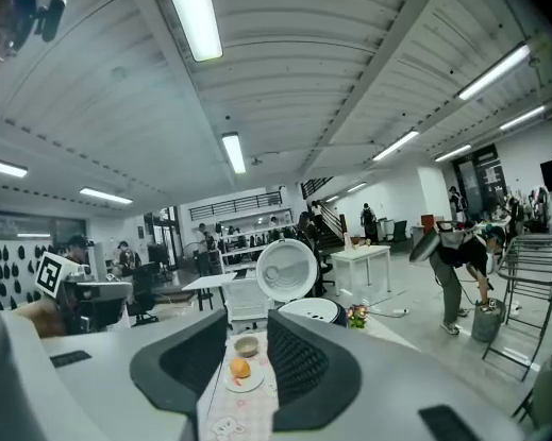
How far are the tray near (313, 309) and the spot at (296, 198) from each other? (in feet) 12.2
Tell me the distance from the camera to the tray near (313, 309). (in feet) 1.9
Quick check: how far is the spot at (243, 160) from the spot at (371, 306)? (in feet) 9.8
Which is the closer of the two, the spot at (296, 198) or the spot at (243, 160)? spot at (243, 160)
Distance between the spot at (243, 145) and the spot at (353, 179) please
(in feet) 11.3
Give me the range from the camera to the spot at (243, 145). (in feet) 8.7
